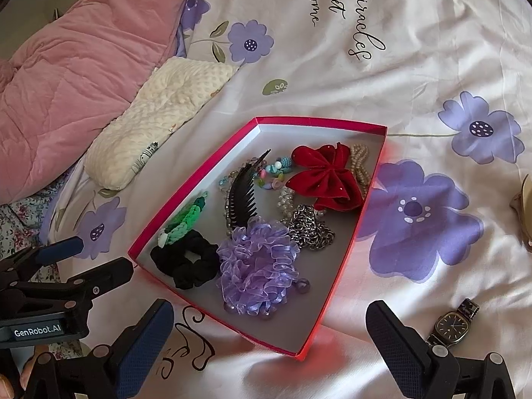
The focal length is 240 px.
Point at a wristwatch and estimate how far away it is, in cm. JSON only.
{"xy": [451, 327], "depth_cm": 13.7}
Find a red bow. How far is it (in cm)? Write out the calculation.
Pixel: (327, 180)
Endpoints: (287, 181), (353, 175)
Span in the image = sqrt((353 - 287)^2 + (181 - 175)^2) = 66 px
True span: about 6.6 cm
Distance from the camera = focal length * true span / span in the image = 240 * 6.6 / 66 = 24.0 cm
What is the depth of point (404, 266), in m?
0.182
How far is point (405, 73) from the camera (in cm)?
29.3
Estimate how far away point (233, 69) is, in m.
0.516
